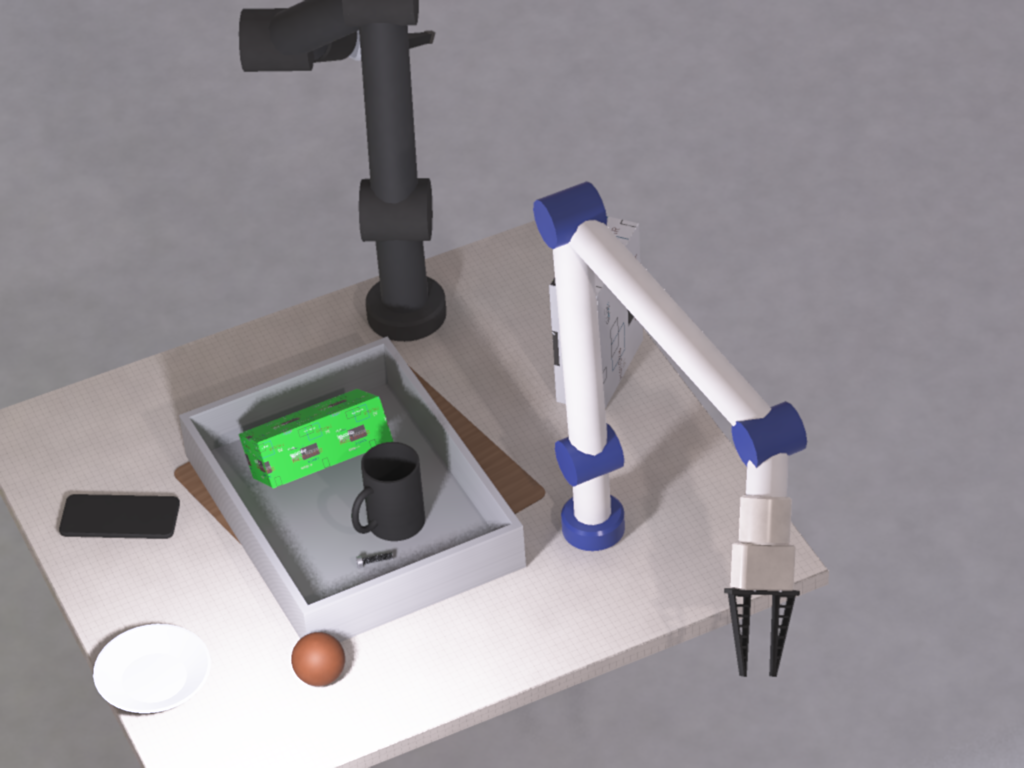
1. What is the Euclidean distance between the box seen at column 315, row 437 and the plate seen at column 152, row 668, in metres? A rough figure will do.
0.4 m
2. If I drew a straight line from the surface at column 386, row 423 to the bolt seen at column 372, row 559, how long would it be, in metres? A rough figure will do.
0.2 m
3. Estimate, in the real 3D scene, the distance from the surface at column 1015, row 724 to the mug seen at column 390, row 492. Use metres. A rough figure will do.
1.2 m
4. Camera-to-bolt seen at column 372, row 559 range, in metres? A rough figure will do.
4.2 m
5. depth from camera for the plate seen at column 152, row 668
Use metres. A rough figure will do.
4.1 m
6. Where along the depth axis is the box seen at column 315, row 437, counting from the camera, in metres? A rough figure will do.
4.2 m
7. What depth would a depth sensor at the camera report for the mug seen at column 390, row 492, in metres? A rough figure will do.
4.2 m
